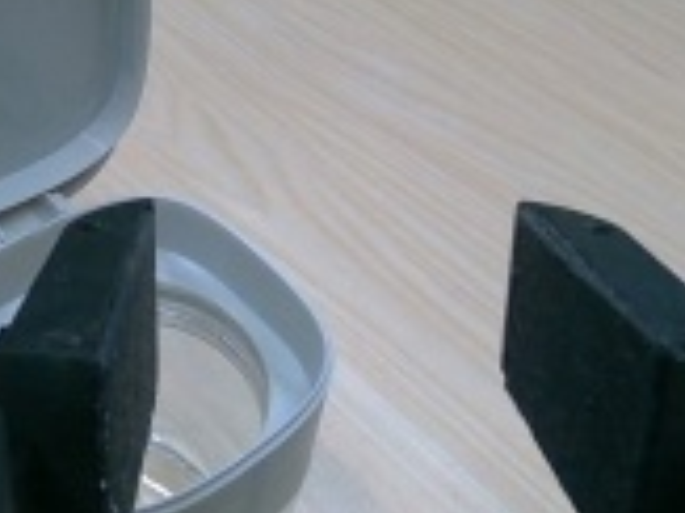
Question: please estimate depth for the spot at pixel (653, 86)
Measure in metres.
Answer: About 0.484 m.

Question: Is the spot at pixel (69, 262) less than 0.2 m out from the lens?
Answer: yes

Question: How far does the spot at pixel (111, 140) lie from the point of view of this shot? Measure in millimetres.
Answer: 216 mm from the camera.

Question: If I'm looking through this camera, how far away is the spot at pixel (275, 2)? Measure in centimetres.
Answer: I'd say 47.7 cm.

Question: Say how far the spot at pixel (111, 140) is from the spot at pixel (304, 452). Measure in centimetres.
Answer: Looks like 8.7 cm.

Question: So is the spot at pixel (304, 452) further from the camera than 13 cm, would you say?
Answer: yes

